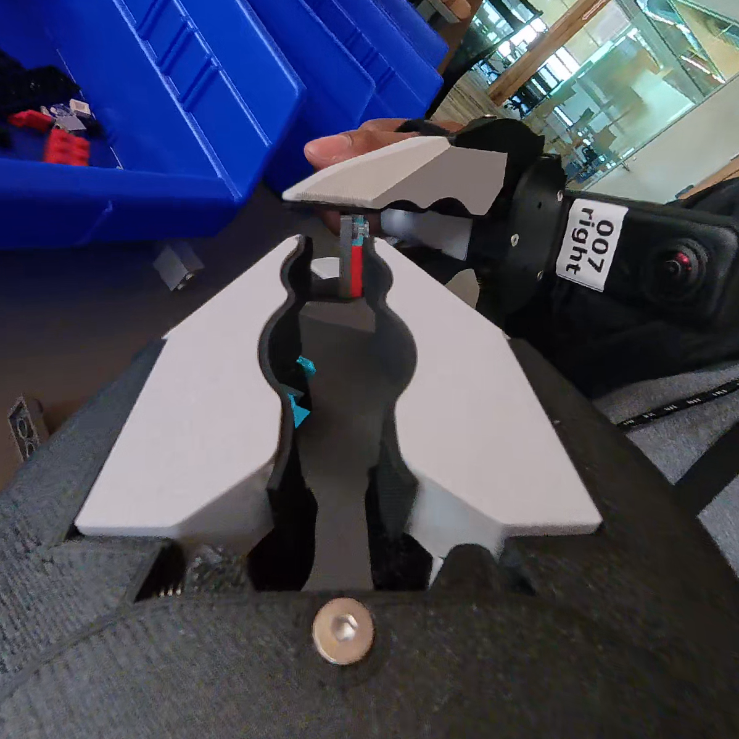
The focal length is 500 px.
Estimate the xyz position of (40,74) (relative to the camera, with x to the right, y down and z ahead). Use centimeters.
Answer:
(-16.0, -14.4, 21.4)

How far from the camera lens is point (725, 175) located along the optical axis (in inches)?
147.78

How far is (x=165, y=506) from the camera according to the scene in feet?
0.22

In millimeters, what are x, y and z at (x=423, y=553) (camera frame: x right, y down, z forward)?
(24, 80, 242)

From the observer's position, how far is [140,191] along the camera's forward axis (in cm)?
16.5

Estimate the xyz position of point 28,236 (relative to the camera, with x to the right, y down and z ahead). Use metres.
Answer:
(-0.110, -0.043, 0.149)

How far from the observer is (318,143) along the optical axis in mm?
171

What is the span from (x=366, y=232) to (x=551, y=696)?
0.12 metres

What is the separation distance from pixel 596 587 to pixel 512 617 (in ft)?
0.04

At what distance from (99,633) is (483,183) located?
7.14 inches

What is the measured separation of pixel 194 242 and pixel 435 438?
0.21 metres

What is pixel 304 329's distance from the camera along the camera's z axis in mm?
281

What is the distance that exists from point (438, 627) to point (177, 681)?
0.03m

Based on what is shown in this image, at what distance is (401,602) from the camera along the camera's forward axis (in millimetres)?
57

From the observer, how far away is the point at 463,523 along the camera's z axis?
0.07m

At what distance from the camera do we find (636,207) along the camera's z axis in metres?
0.21

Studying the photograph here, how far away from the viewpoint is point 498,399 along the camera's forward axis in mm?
85
